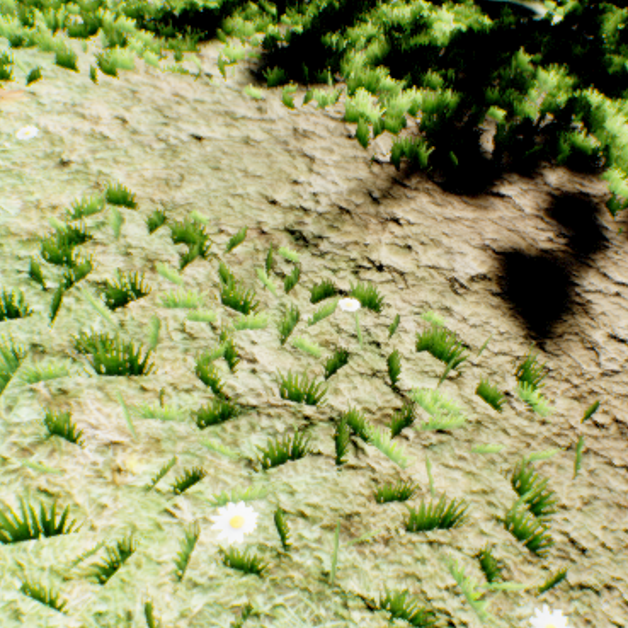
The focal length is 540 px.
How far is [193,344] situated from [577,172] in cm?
184

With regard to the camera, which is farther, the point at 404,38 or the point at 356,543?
the point at 404,38

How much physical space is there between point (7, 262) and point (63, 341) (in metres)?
0.33

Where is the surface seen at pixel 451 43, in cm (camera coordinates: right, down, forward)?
(74, -144, 288)

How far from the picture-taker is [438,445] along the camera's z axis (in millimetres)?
1166

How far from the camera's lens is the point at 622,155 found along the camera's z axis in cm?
230

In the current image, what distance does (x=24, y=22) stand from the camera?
8.02 ft

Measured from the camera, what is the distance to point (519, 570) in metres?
0.97

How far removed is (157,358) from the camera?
1.24 m

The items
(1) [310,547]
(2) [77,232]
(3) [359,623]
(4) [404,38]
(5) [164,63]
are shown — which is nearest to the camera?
(3) [359,623]

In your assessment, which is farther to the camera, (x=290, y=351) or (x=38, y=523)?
(x=290, y=351)

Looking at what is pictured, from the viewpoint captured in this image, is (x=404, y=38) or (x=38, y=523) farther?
(x=404, y=38)

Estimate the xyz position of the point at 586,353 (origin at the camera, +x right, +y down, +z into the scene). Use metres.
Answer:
(0.78, 0.11, 1.49)

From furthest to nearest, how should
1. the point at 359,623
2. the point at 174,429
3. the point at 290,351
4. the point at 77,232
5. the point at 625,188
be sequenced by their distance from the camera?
the point at 625,188, the point at 77,232, the point at 290,351, the point at 174,429, the point at 359,623

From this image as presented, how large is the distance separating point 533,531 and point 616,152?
1.94 meters

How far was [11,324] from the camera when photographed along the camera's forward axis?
128 centimetres

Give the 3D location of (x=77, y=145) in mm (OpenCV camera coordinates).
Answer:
(-772, -553, 1879)

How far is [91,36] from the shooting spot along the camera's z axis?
2545mm

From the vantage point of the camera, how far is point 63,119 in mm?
1990

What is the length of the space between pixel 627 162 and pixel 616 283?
73cm

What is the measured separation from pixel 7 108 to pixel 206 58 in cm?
91

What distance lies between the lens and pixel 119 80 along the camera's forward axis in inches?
89.4

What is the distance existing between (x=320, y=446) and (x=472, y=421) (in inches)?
14.6
